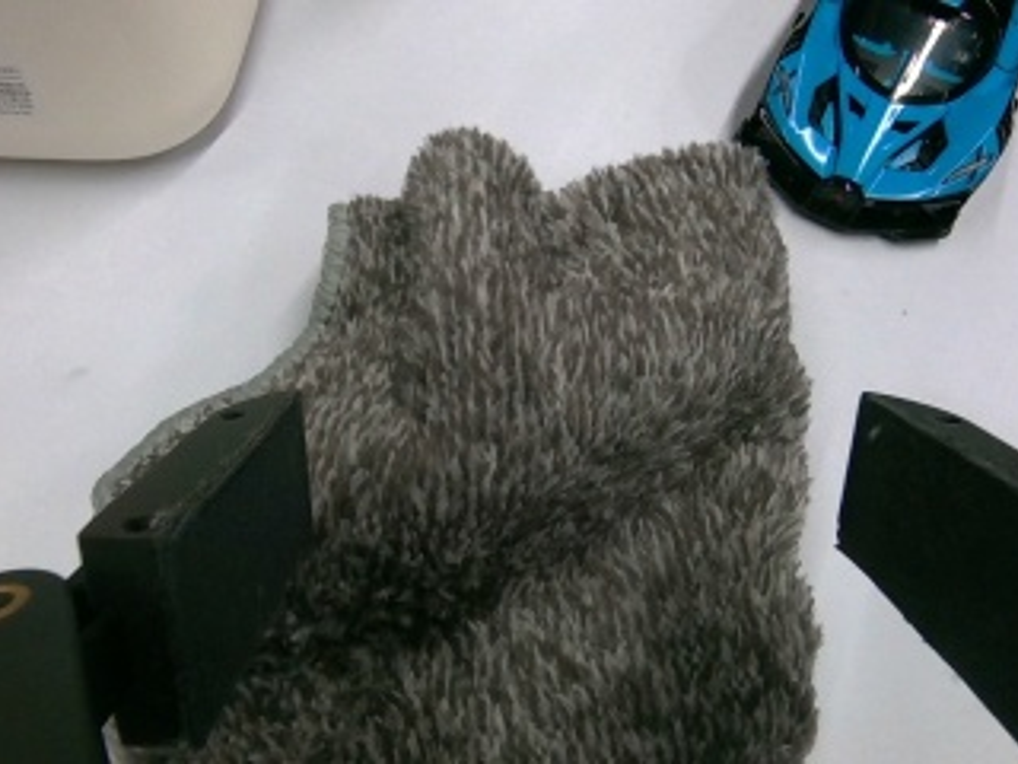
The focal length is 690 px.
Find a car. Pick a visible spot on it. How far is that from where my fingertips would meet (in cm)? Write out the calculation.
Where the fingertips would meet: pixel (574, 429), depth ≈ 11.4 cm
Car: pixel (898, 103), depth ≈ 19.2 cm
Ahead = object depth - fingertip depth = 19.2 - 11.4 = 7.8 cm
Right of the fingertips ≈ 9.8 cm
Down from the fingertips ≈ -8.6 cm
Total distance = √(ahead² + right² + down²) = √(7.8² + 9.8² + (-8.6)²) = 15.2 cm
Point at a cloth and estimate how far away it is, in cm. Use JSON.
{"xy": [558, 463], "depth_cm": 11.3}
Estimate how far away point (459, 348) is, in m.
0.118
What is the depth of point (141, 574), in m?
0.060
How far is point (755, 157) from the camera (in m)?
0.152
